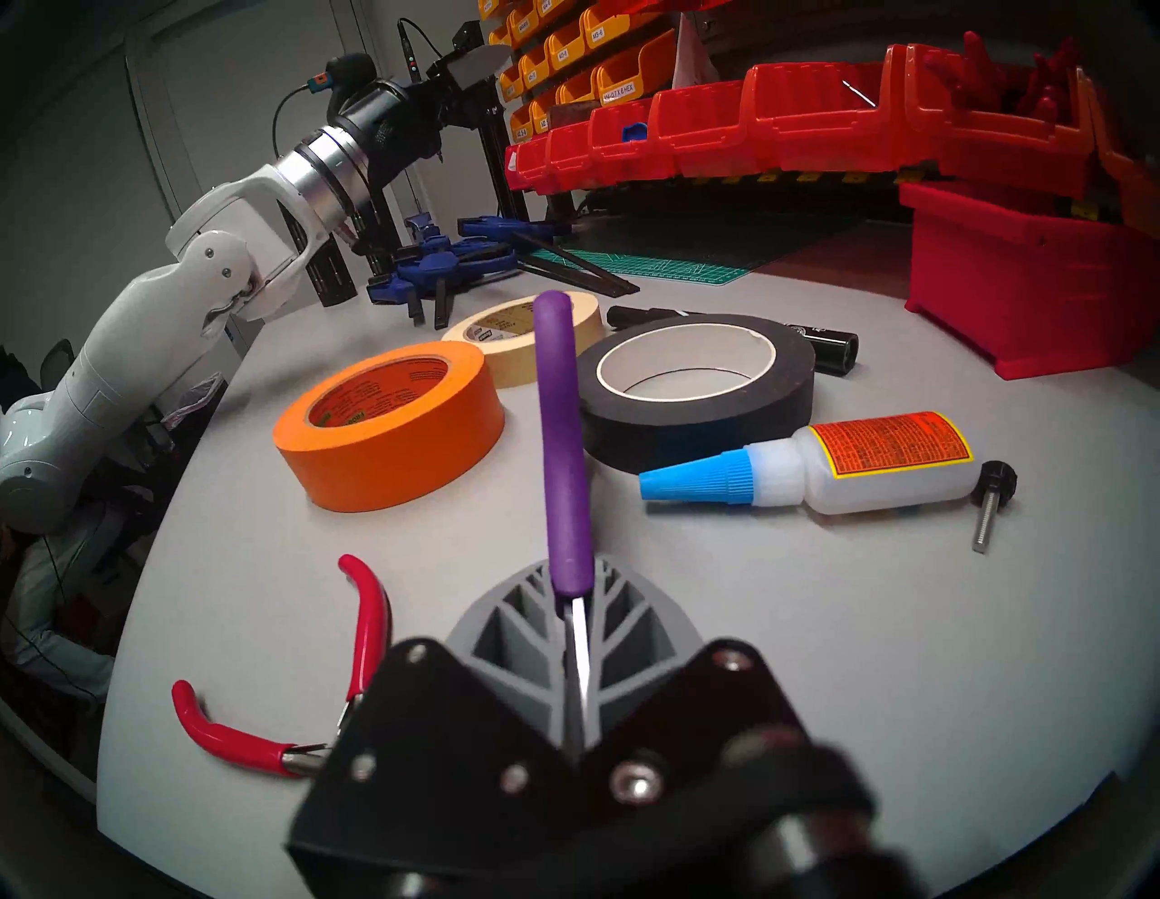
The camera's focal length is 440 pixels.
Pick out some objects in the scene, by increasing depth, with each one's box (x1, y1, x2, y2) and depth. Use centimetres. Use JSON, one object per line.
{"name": "white glue bottle", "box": [639, 411, 981, 514], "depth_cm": 12.0}
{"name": "red handled pliers", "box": [172, 554, 392, 777], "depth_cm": 12.8}
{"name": "black tape roll", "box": [578, 314, 815, 474], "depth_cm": 16.9}
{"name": "orange tape roll", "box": [273, 342, 504, 512], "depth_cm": 18.2}
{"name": "black marker", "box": [606, 306, 859, 377], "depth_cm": 19.8}
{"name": "red plastic bin", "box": [741, 45, 906, 172], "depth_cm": 22.5}
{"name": "beige masking tape roll", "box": [442, 291, 605, 388], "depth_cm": 34.7}
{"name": "red plastic bin", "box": [648, 81, 764, 177], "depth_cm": 34.9}
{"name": "red plastic bin", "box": [588, 98, 677, 185], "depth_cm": 40.9}
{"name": "red plastic bin", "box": [546, 121, 600, 191], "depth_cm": 46.9}
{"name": "green cutting mat", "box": [534, 250, 750, 285], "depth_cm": 48.2}
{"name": "orange plastic bin", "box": [595, 29, 676, 106], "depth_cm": 51.8}
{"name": "red plastic bin", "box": [516, 132, 558, 195], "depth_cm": 56.6}
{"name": "orange plastic bin", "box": [518, 45, 549, 90], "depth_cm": 63.1}
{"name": "blue clamp", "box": [458, 216, 571, 242], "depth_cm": 64.1}
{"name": "red plastic bin", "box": [504, 145, 532, 191], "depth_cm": 64.4}

